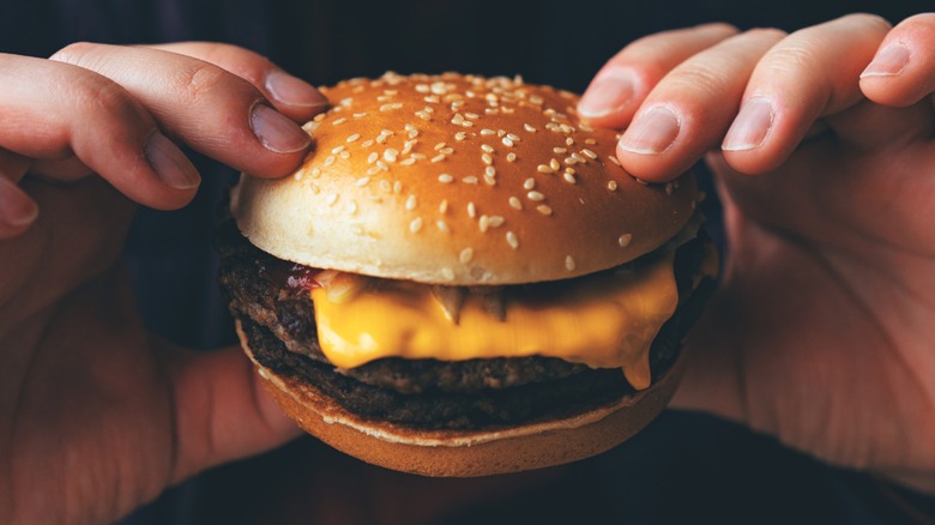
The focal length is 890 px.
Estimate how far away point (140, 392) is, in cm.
23.9
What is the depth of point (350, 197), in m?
0.187
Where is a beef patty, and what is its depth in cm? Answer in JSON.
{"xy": [432, 379], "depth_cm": 19.6}
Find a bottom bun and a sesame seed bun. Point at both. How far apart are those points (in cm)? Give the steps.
Bottom bun: at (466, 444), depth ~ 19.6 cm
Sesame seed bun: at (458, 188), depth ~ 18.6 cm
Gap in the image plane ~ 5.5 cm
Depth gap = 19.6 - 18.6 = 1.0 cm
Straight-line distance = sqrt(gap in the image plane**2 + depth gap**2) = sqrt(5.5**2 + 1.0**2) = 5.6 cm
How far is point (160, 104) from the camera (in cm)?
19.2
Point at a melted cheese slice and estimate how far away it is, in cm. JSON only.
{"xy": [528, 324], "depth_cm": 19.3}
